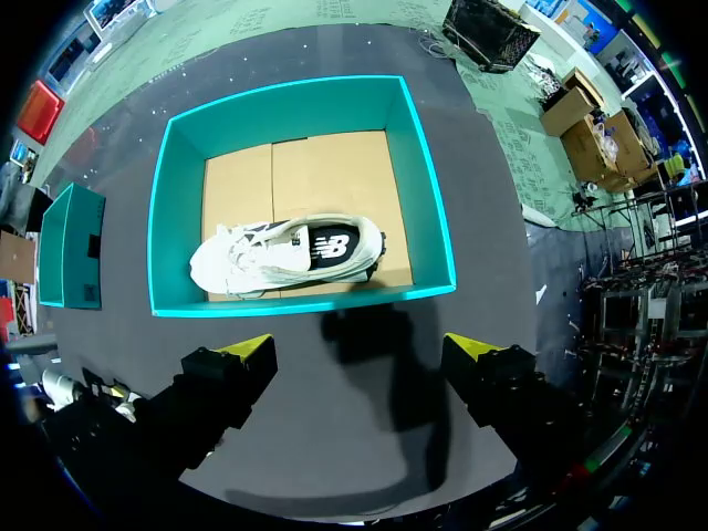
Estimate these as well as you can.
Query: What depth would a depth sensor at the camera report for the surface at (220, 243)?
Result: About 27.8 centimeters from the camera.
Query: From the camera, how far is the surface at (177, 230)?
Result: Roughly 28.0 centimeters.
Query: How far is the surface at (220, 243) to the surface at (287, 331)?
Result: Just about 16.8 centimeters.
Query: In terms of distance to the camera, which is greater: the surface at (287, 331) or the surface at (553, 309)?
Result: The surface at (553, 309) is the farther one.
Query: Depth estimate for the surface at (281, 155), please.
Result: About 37.4 centimeters.
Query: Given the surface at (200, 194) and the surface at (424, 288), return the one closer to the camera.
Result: It looks like the surface at (424, 288) is nearer.
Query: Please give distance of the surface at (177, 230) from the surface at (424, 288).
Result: Just about 35.9 centimeters.
